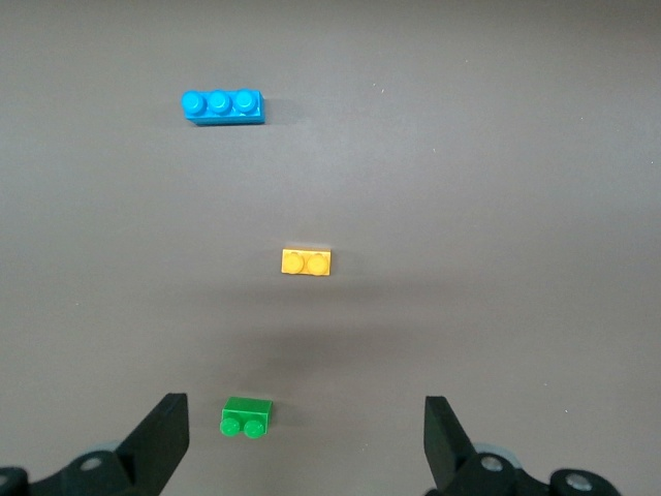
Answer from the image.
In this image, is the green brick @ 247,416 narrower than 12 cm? Yes.
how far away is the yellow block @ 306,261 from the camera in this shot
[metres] Around 0.522 m.
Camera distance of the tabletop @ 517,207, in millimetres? That's 553 mm.
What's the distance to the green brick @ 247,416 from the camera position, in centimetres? The depth is 54.8 cm.
